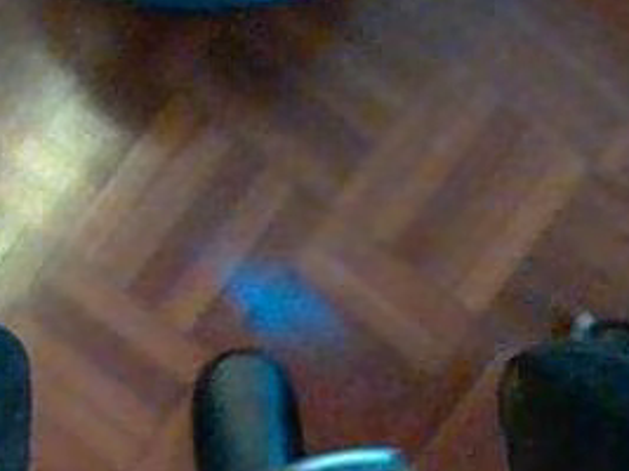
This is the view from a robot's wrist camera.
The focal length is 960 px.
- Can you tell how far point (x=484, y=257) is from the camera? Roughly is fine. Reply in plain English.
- From the viewpoint of this photo, point (x=484, y=257) is 64 centimetres away.
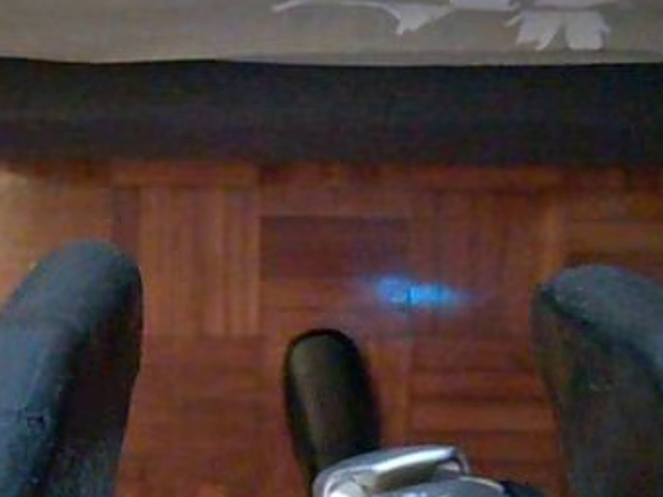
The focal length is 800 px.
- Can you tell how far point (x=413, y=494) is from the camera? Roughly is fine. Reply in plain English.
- From the viewpoint of this photo, point (x=413, y=494) is 36 centimetres away.
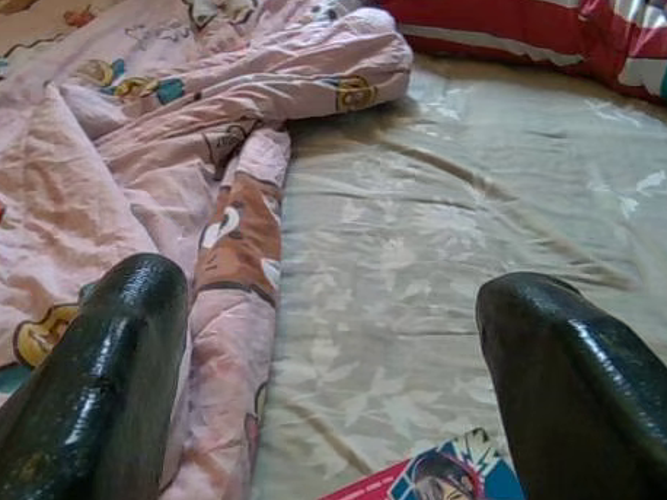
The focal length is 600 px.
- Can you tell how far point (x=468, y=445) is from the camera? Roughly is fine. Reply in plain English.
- From the viewpoint of this photo, point (x=468, y=445) is 44 centimetres away.
